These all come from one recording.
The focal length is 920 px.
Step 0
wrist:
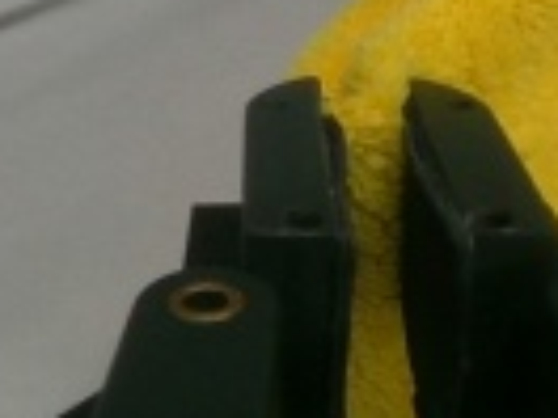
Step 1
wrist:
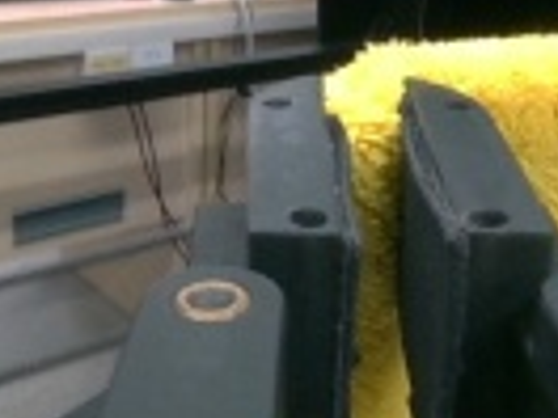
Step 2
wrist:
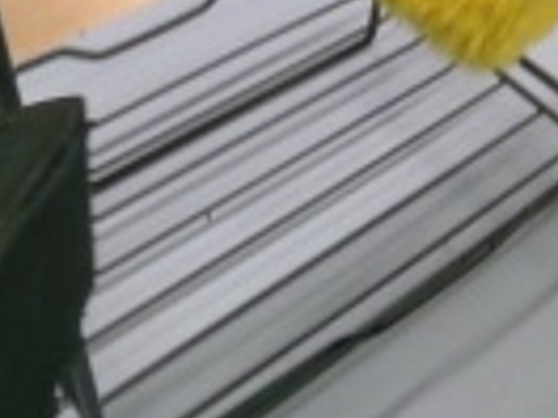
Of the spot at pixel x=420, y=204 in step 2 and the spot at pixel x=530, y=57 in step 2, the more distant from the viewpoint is the spot at pixel x=530, y=57 in step 2.
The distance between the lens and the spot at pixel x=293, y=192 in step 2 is 13.6 in.
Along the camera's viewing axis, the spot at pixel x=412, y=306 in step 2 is 12.5 in out.
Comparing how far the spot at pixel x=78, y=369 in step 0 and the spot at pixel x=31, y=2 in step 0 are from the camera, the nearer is the spot at pixel x=78, y=369 in step 0.
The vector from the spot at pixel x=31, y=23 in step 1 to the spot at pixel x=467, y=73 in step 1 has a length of 55.6 in.
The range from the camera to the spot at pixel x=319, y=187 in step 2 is 13.7 in.
